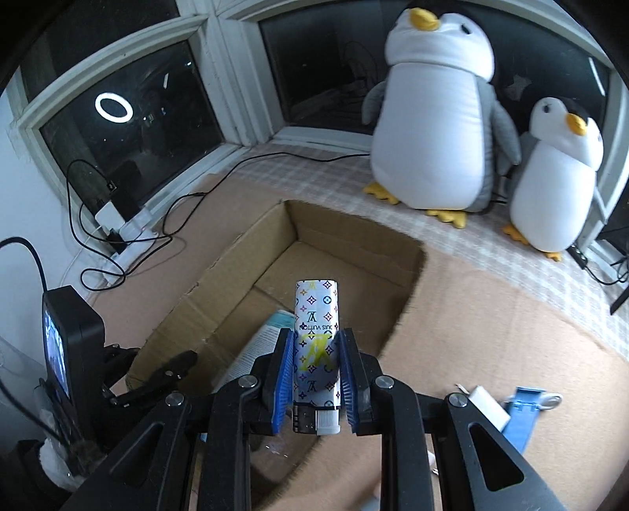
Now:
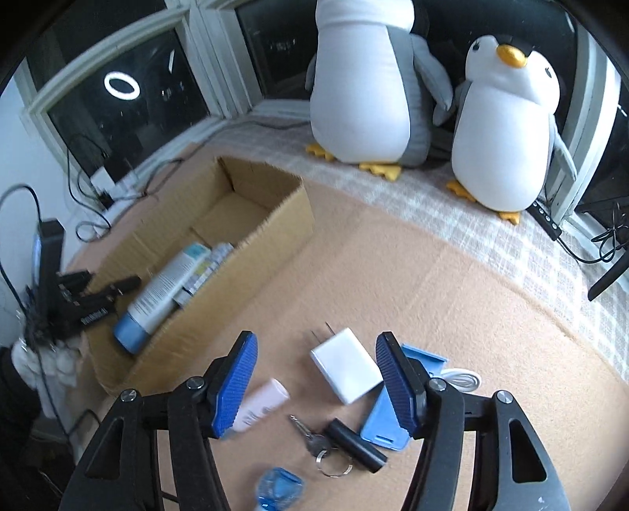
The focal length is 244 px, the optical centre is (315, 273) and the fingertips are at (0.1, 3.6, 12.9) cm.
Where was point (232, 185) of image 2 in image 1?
[297, 233]
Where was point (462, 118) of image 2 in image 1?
[526, 172]
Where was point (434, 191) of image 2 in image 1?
[495, 237]
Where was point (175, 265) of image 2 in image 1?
[260, 340]
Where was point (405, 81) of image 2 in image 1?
[483, 133]
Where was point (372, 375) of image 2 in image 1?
[504, 419]
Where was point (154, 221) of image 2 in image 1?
[213, 282]
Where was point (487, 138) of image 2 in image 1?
[549, 194]
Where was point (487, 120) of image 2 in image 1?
[550, 178]
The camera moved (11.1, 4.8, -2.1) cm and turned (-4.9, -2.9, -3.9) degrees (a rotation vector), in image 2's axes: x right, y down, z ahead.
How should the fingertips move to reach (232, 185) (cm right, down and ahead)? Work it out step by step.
Match in image 1: (297, 233)
Lens distortion: too large to triangulate
Depth ≈ 30.6 cm
Right of the camera ≈ -11.4 cm
Down from the camera ≈ -12.1 cm
From the fingertips = (right, down, depth) − fingertips = (-11.4, -12.1, 30.6) − (0.1, 3.6, 12.9) = (-11.5, -15.7, 17.7) cm
Would closing now pinch that exact spot? no
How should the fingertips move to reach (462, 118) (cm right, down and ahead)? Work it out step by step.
Match in image 1: (526, 172)
Lens distortion: too large to triangulate
Depth ≈ 18.3 cm
Right of the camera ≈ 15.5 cm
Down from the camera ≈ -16.4 cm
From the fingertips = (right, down, depth) − fingertips = (15.5, -16.4, 18.3) − (0.1, 3.6, 12.9) = (15.4, -20.0, 5.4) cm
Would closing now pinch that exact spot? no
